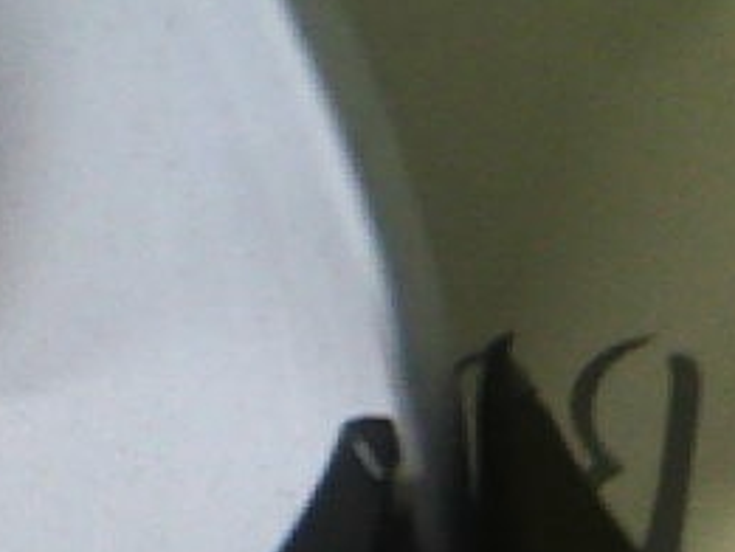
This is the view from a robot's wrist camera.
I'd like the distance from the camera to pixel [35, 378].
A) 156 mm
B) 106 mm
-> A
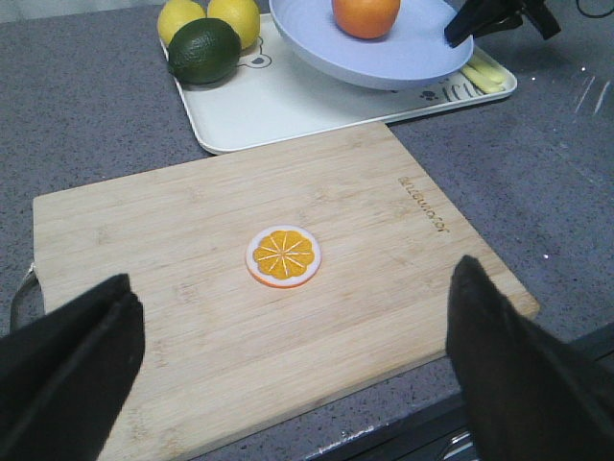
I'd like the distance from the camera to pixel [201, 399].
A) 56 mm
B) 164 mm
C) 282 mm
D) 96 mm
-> C
